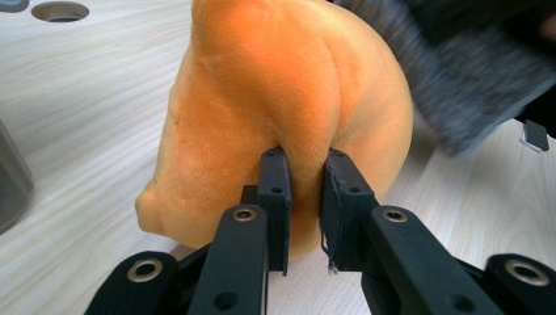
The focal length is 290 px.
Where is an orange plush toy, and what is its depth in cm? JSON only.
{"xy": [290, 82], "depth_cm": 9.0}
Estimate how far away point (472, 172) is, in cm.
24.4
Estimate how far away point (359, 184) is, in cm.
8.0
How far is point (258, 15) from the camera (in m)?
0.091
